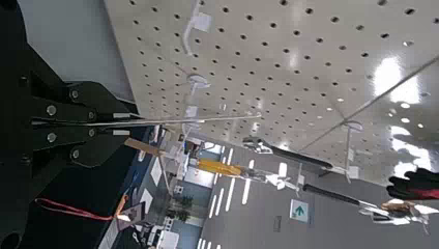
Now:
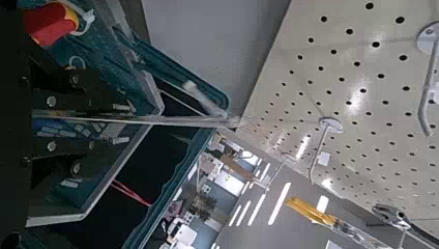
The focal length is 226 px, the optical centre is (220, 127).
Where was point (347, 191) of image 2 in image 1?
hidden
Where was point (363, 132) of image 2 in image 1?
[223, 80]
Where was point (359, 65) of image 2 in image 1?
[179, 18]
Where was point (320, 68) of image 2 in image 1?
[156, 29]
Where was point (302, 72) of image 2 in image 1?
[147, 36]
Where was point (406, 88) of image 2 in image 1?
[222, 30]
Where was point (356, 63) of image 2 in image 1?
[177, 16]
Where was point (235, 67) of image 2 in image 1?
[105, 49]
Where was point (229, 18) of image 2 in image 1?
out of view
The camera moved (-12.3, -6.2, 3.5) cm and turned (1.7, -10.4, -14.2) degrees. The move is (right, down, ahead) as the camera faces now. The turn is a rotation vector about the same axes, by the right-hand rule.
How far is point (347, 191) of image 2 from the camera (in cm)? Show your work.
Match in image 1: hidden, so can't triangulate
Estimated depth: about 49.5 cm
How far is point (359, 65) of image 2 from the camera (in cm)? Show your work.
Match in image 1: (179, 18)
Lens distortion: small
Without the rotation = (179, 18) rotated by (-1.7, 10.4, 14.2) degrees = (247, 25)
Parallax in x = 247 - 359 = -112 px
Pixels from centre = 247 - 220 = 27 px
Depth = (focal length * move right - pixels from centre * move ahead) / parallax = (226 * (-12.3) - 27 * 3.5) / (-112) = (-2779.8 - 94.5) / (-112) = -2874.3 / (-112) = 25.7 cm
